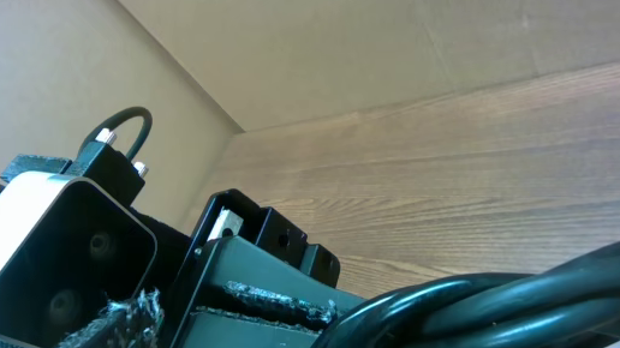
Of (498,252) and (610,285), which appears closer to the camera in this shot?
(610,285)

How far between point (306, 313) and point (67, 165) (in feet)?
0.27

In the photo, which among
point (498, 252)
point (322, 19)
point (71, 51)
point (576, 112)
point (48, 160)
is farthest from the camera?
point (71, 51)

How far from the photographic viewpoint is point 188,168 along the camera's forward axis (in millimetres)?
1168

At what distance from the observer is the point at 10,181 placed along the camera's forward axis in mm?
106

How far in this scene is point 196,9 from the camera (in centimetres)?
91.6

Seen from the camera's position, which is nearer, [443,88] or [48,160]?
[48,160]

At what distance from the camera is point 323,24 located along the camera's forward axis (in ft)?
2.62

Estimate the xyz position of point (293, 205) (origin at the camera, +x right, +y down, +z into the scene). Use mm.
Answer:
(-37, 72, 873)

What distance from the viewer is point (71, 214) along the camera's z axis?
0.334 feet

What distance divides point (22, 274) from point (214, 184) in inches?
42.64

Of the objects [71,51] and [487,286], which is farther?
[71,51]

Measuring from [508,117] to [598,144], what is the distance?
0.487 feet

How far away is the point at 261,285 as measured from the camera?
0.13m

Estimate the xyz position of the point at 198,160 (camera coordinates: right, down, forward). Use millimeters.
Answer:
(-345, -42, 1197)

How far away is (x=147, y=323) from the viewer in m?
0.09

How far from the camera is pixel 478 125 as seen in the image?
71.1 cm

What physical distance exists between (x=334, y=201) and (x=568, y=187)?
0.40 m

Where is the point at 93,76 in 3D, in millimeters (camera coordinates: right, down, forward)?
(-567, -256, 996)

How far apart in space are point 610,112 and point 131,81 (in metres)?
1.07

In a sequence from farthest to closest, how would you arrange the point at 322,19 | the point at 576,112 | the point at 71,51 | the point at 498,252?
1. the point at 71,51
2. the point at 322,19
3. the point at 576,112
4. the point at 498,252

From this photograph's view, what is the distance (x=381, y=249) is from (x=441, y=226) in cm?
10.5

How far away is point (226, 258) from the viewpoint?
0.449 feet
